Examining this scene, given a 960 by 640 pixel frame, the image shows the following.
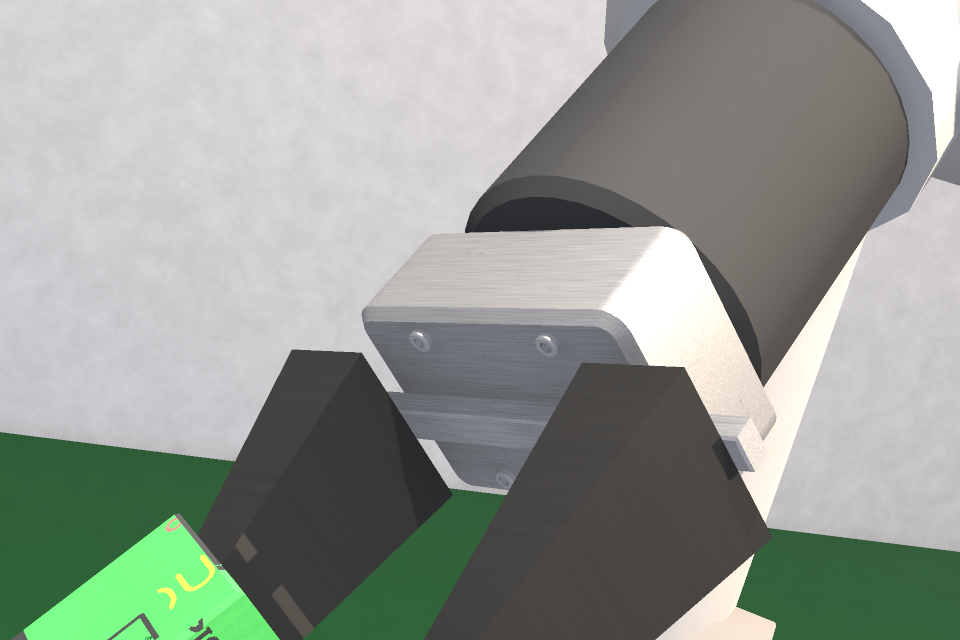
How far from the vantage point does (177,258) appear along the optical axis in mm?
3297

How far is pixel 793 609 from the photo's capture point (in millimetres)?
3512

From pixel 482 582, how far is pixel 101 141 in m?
3.042

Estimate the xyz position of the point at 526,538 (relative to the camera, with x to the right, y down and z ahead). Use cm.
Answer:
(0.7, 3.5, 25.4)

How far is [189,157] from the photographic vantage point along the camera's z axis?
323.0cm

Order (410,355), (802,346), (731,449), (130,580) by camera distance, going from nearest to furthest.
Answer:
(130,580), (731,449), (410,355), (802,346)

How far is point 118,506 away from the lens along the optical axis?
314.3cm

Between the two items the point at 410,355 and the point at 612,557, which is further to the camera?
the point at 410,355

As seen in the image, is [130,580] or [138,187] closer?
[130,580]

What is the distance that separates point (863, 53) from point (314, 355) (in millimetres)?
132

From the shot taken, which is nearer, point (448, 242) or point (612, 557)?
point (612, 557)

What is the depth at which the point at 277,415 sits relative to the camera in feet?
1.050

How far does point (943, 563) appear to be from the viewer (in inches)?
158.31

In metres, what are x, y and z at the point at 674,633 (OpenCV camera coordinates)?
(0.077, 0.124, 0.626)

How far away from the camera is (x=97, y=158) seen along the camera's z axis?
318.1 centimetres

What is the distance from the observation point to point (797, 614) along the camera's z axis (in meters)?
3.492

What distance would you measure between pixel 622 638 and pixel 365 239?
3.150 meters

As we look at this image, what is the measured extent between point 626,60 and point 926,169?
7.5 centimetres

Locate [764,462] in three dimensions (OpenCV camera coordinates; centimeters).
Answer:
(11.2, 5.6, 62.2)

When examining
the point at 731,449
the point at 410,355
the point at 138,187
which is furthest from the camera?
the point at 138,187

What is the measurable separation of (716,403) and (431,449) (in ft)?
10.932

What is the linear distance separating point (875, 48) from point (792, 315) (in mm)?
66

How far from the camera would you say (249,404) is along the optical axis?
345.5cm
